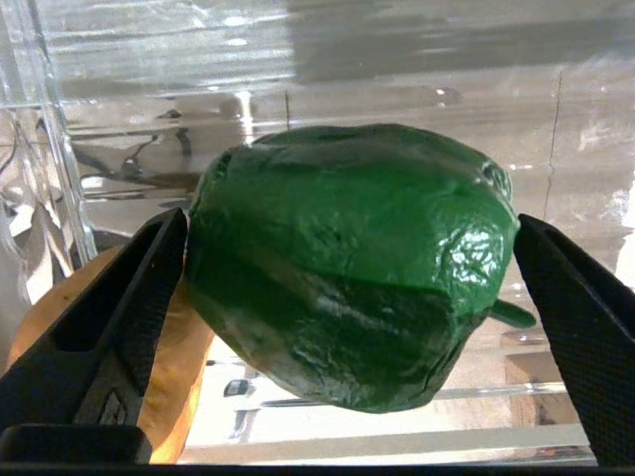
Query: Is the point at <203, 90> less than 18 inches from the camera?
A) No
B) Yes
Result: B
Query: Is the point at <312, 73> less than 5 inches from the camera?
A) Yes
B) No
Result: B
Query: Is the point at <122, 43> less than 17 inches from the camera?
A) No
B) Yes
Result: B
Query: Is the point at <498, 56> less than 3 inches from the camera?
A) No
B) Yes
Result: A
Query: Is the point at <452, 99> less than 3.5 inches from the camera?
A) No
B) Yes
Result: A
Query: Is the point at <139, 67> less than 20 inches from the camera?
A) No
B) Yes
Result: B
